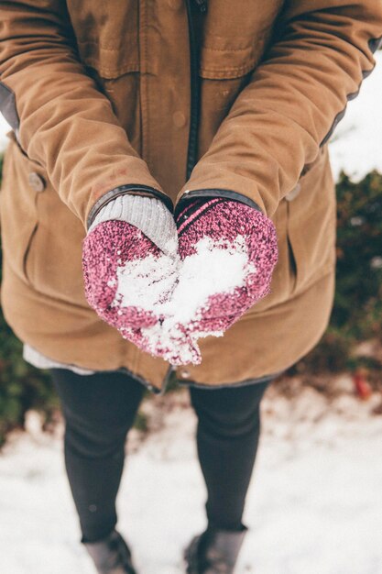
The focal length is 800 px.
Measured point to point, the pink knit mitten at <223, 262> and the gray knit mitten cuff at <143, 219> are 10.0 cm apart.
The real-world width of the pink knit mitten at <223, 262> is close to 10.3 cm.
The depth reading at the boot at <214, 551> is 133.7 cm.
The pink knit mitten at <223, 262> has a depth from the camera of 87.5 cm.
